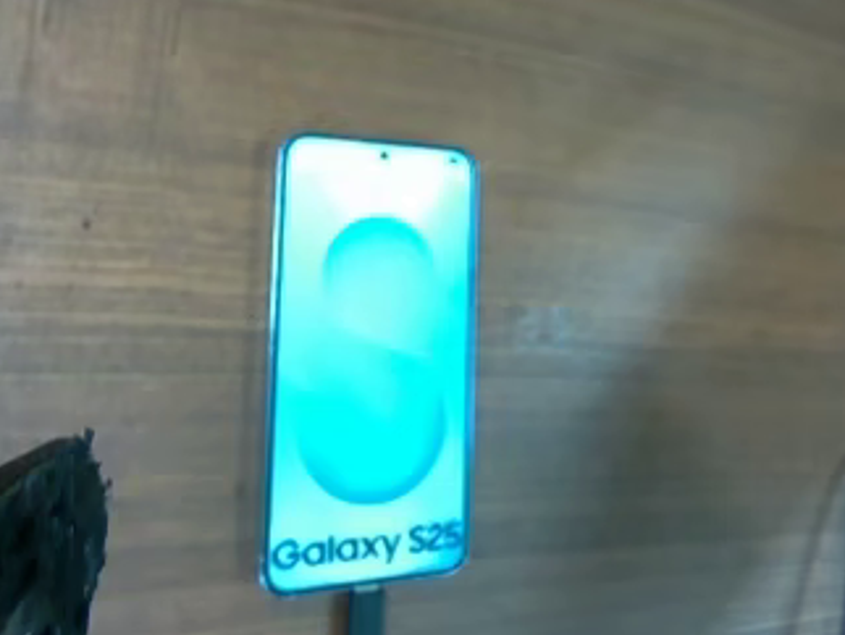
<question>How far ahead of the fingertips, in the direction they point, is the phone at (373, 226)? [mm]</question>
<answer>181 mm.</answer>
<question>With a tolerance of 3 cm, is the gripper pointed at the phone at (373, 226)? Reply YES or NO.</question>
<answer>NO.</answer>
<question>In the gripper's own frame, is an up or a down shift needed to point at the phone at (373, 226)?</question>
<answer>Down.</answer>
